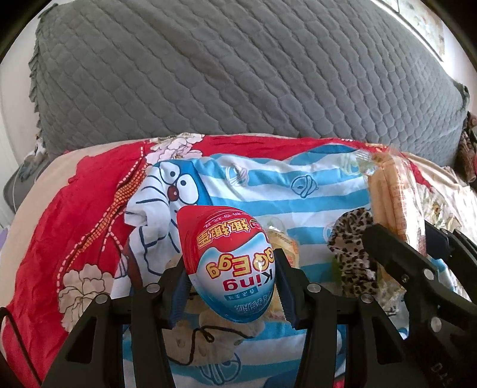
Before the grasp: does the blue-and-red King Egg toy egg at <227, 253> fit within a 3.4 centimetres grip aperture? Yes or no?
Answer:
no
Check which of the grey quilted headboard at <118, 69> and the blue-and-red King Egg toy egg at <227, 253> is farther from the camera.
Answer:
the grey quilted headboard
